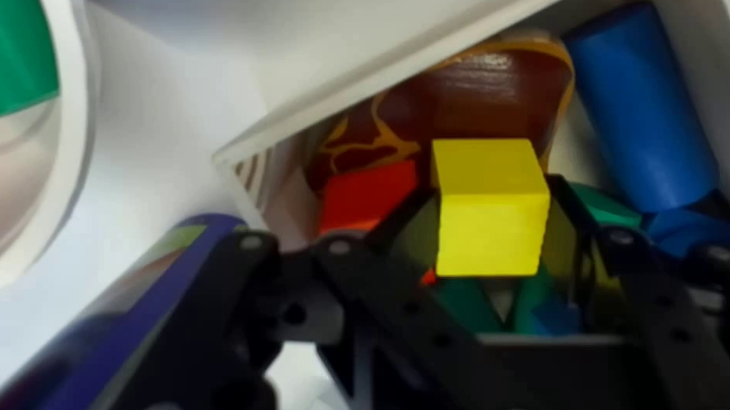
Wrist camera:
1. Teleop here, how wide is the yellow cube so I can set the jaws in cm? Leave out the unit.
2.9
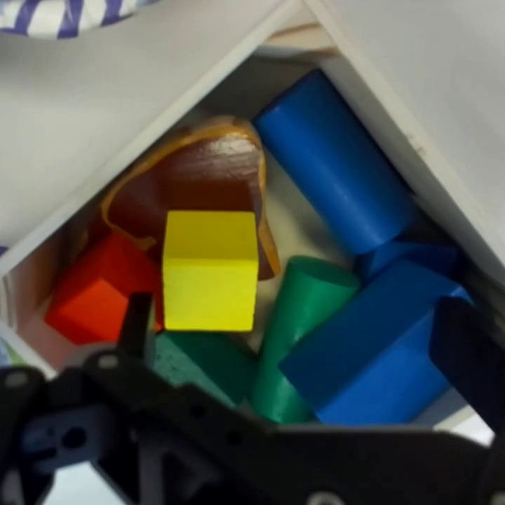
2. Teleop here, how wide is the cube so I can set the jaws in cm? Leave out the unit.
3.0
